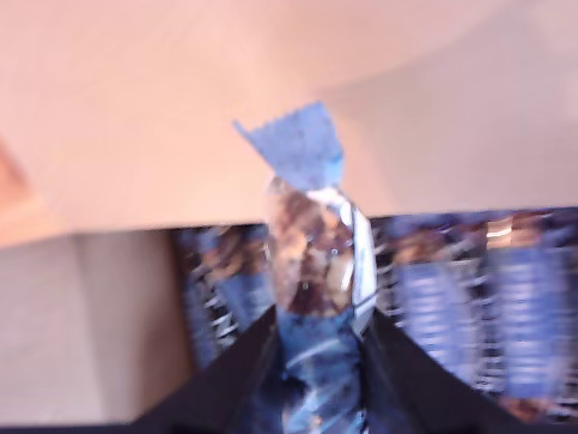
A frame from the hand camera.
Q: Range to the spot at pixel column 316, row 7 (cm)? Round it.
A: 13 cm.
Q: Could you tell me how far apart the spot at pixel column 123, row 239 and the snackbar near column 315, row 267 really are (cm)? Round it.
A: 16 cm.
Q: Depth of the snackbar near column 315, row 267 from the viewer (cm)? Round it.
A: 11 cm.
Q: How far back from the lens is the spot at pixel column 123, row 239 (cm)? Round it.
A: 25 cm.
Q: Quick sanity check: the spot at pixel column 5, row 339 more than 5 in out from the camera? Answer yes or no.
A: Yes.
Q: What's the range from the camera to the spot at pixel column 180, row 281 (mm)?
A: 280 mm.
